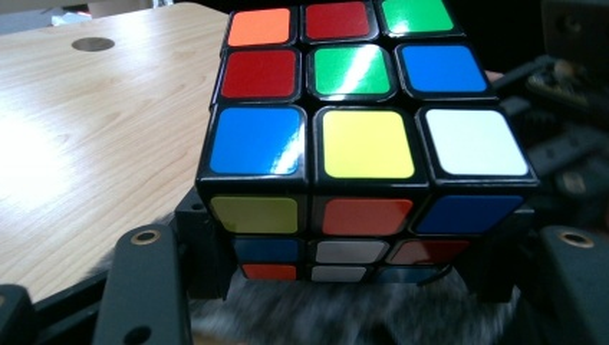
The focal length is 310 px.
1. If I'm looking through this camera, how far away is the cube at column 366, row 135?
56 mm
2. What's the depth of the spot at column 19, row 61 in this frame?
353 mm
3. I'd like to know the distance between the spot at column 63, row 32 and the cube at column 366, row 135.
537 mm
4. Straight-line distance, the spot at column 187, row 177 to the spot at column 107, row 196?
58 mm
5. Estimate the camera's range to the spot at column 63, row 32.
425 mm
